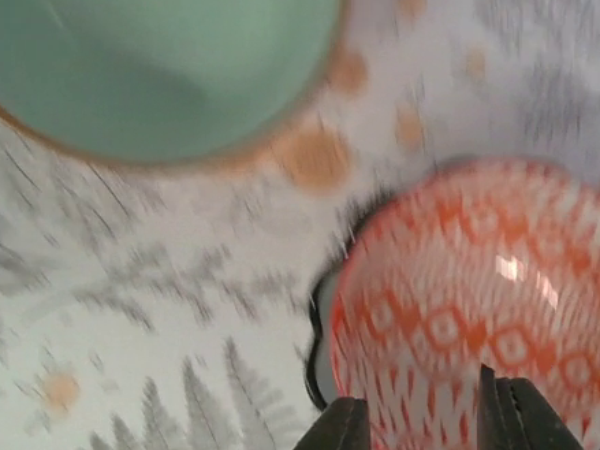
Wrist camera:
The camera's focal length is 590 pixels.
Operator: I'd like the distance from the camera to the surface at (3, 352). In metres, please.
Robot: I'd say 0.268 metres.
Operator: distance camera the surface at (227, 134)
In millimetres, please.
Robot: That's 196 millimetres.
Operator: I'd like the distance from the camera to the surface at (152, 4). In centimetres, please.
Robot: It's about 22.1 centimetres away.
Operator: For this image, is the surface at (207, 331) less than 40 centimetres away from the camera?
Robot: Yes.
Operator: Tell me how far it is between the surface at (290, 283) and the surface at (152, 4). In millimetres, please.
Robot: About 122 millimetres.
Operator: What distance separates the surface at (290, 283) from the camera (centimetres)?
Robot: Around 26.3 centimetres.
